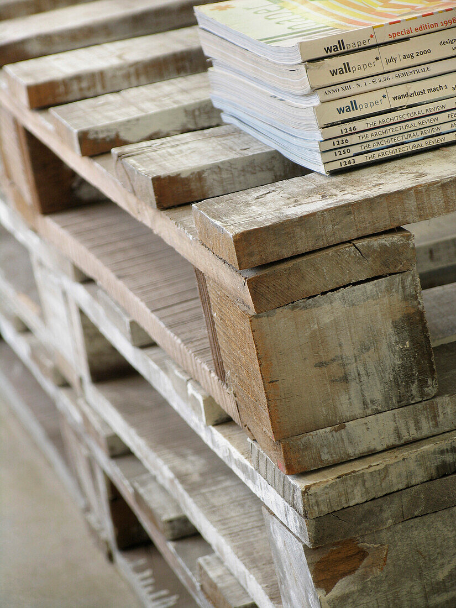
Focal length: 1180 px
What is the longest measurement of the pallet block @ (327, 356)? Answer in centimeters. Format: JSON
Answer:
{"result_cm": 14.6}
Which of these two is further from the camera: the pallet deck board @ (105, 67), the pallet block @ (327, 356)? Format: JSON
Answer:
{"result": "pallet deck board"}
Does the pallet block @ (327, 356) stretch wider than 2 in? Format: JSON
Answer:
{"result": true}
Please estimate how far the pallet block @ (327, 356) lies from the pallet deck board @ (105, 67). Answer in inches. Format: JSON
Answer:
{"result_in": 18.6}
